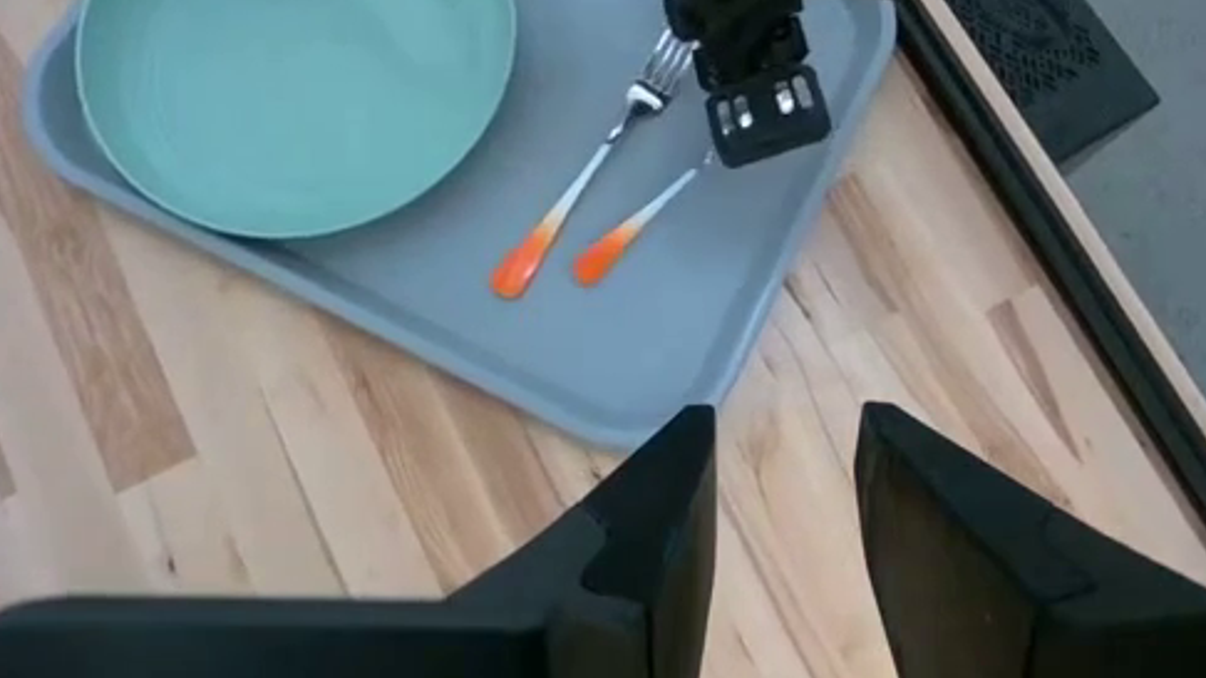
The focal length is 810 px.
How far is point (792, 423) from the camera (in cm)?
47.4
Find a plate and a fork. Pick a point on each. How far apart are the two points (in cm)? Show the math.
Plate: at (296, 58), depth ≈ 50.4 cm
Fork: at (648, 95), depth ≈ 51.0 cm
Difference in the image plane ≈ 22.3 cm
Depth difference = 51.0 - 50.4 = 0.6 cm
Straight-line distance = √(difference in the image plane² + depth difference²) = √(22.3² + 0.6²) = 22.3 cm
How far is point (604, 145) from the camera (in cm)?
50.1
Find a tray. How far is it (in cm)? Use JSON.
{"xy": [616, 351], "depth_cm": 47.5}
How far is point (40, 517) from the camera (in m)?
0.435
